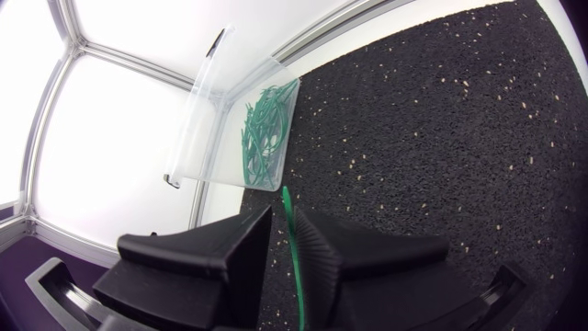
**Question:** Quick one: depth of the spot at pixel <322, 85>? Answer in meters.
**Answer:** 0.338 meters.

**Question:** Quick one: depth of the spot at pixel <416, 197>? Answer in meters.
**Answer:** 0.168 meters.

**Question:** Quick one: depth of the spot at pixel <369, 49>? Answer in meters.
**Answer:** 0.269 meters.

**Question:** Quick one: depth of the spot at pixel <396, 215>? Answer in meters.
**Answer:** 0.180 meters.

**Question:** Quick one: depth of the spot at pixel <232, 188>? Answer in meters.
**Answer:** 0.544 meters.

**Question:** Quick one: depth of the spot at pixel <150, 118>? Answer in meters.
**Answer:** 0.667 meters.

